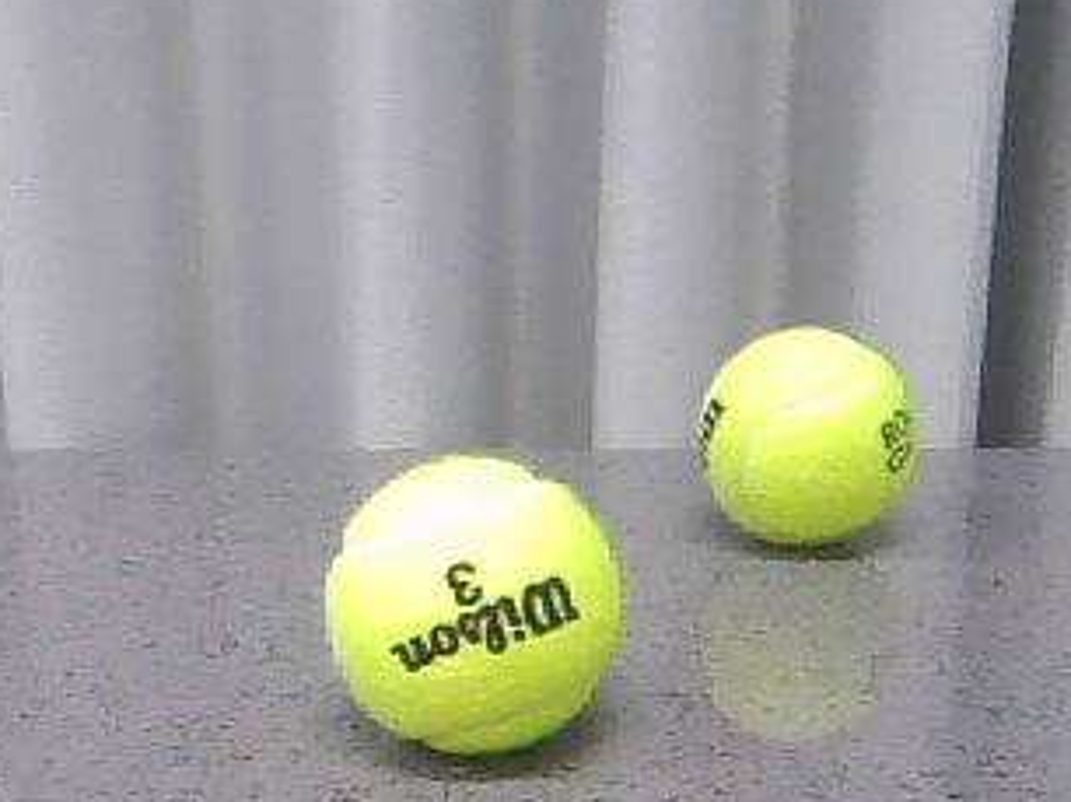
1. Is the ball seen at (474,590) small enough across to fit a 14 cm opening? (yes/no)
yes
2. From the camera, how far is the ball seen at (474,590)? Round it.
It's 0.36 m away.
